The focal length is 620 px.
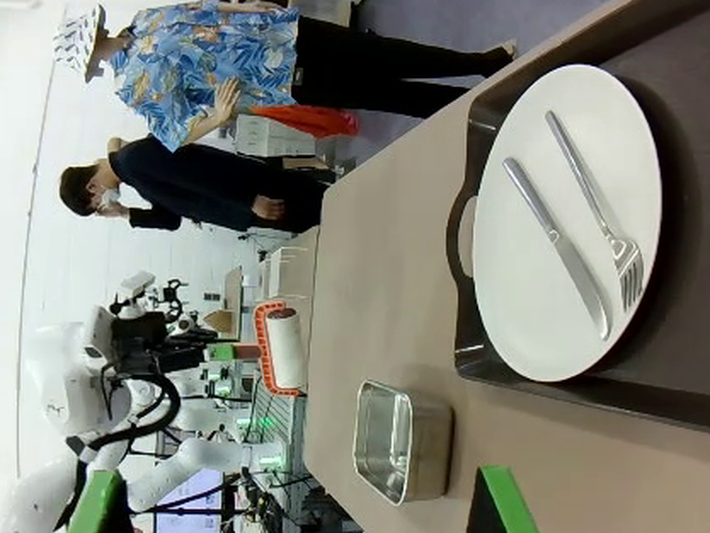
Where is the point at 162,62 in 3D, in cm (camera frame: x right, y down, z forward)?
(-62.3, -68.5, 190.3)

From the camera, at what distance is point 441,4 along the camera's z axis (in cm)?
279.1

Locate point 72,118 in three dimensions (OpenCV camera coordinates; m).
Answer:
(-1.926, -1.056, 3.883)

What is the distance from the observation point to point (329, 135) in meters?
4.01

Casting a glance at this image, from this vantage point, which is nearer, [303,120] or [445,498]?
[445,498]

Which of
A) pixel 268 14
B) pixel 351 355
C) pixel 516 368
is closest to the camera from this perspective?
pixel 516 368

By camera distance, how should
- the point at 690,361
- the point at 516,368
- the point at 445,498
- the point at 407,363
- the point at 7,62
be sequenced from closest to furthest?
the point at 690,361 < the point at 516,368 < the point at 445,498 < the point at 407,363 < the point at 7,62

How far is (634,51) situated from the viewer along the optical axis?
431 mm

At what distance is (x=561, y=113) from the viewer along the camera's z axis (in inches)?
19.66

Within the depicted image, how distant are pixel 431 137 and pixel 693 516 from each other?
23.21 inches

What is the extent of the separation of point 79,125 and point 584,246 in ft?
13.53

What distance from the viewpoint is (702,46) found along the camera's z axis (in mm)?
363

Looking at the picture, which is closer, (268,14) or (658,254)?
(658,254)

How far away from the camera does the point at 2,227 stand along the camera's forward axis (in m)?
3.68

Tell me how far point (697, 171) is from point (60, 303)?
409.5 centimetres

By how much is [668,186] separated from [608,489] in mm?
223

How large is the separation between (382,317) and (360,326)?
9.6cm

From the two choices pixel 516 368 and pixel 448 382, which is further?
pixel 448 382

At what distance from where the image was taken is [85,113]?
3.92 metres

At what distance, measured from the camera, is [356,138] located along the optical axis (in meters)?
3.92

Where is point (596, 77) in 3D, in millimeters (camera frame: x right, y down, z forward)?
(189, -149, 444)

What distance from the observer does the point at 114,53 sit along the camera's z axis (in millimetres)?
1963

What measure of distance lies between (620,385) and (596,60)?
264 mm
